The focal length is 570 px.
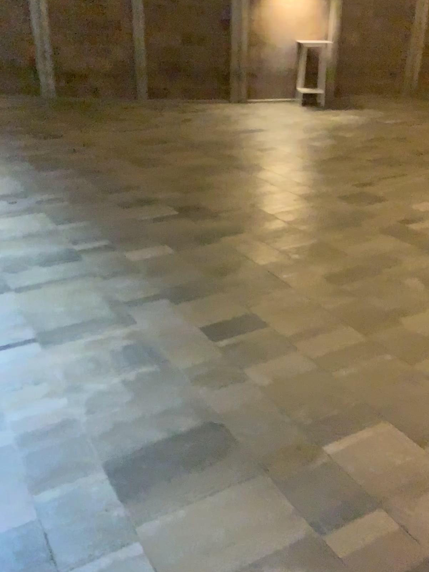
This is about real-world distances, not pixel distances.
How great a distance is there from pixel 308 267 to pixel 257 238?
0.71 meters

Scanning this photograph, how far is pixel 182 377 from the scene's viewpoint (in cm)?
310

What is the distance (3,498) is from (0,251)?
2.71 metres

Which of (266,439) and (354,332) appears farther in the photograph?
(354,332)

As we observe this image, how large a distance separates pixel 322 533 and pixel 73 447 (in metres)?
1.16

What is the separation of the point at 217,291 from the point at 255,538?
2.09 metres

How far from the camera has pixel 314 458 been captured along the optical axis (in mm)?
2528

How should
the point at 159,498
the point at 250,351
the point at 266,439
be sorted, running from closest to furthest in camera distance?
the point at 159,498 < the point at 266,439 < the point at 250,351

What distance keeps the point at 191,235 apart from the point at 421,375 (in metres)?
2.48

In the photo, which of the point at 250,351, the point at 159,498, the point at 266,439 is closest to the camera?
the point at 159,498

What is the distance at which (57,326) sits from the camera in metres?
3.59

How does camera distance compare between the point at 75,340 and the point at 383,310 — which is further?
the point at 383,310

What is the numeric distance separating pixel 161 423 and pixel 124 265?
6.27 ft

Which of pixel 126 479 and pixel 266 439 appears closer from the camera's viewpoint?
pixel 126 479

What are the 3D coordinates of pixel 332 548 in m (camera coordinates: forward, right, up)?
(2.10, 0.44, -0.97)

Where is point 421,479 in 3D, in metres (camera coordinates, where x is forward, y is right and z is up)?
(2.40, 0.88, -0.82)

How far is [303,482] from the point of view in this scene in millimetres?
2396

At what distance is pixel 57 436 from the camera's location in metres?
2.67

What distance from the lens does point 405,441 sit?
262 cm

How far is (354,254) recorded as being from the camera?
15.2 ft

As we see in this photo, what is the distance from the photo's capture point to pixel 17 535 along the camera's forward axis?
7.10 ft

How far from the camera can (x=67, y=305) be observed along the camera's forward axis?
151 inches

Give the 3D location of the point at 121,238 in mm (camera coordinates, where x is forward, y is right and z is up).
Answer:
(4918, -798, 407)
